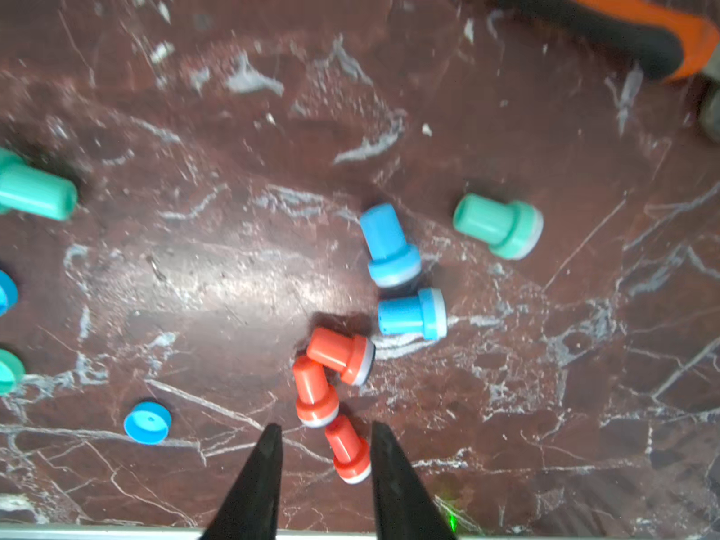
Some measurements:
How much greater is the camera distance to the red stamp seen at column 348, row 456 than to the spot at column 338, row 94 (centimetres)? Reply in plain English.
Taking the spot at column 338, row 94 as the reference, the red stamp seen at column 348, row 456 is farther away by 6.1 centimetres.

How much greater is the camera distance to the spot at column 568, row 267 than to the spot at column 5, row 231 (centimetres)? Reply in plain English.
Taking the spot at column 5, row 231 as the reference, the spot at column 568, row 267 is farther away by 6.1 centimetres.

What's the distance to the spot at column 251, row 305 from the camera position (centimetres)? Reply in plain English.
The depth of the spot at column 251, row 305 is 17.1 centimetres.

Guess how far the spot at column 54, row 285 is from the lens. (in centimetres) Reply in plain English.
The scene depth at the spot at column 54, row 285 is 14.8 centimetres.

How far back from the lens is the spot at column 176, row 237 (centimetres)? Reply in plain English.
The camera is separated from the spot at column 176, row 237 by 15.0 centimetres.

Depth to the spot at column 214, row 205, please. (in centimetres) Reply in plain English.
From where the picture was taken, the spot at column 214, row 205 is about 14.7 centimetres away.

